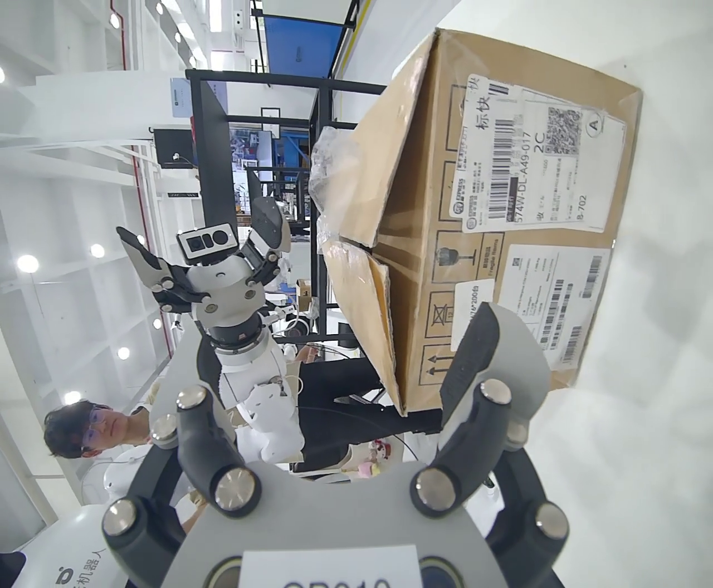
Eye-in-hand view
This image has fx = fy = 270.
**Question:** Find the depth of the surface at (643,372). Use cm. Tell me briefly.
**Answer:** Measured from the camera, the surface at (643,372) is 16.9 cm away.

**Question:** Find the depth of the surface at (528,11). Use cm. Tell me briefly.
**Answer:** Measured from the camera, the surface at (528,11) is 22.8 cm away.

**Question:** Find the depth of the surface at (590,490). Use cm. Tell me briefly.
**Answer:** Measured from the camera, the surface at (590,490) is 20.5 cm away.

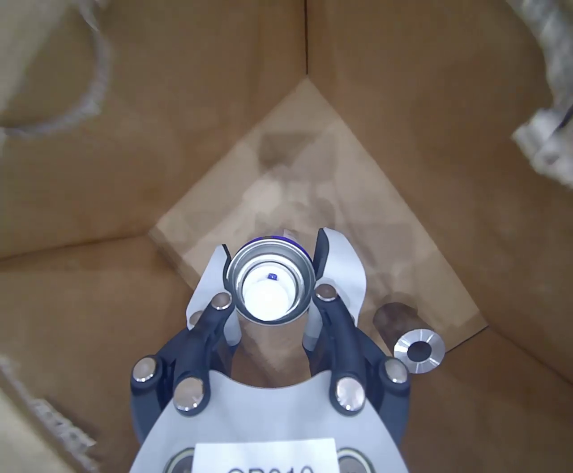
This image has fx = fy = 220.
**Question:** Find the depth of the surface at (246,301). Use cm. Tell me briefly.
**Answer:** Measured from the camera, the surface at (246,301) is 9.2 cm away.

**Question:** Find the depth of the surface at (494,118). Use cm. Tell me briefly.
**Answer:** Measured from the camera, the surface at (494,118) is 7.3 cm away.

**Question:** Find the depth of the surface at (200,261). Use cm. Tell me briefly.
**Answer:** Measured from the camera, the surface at (200,261) is 23.2 cm away.

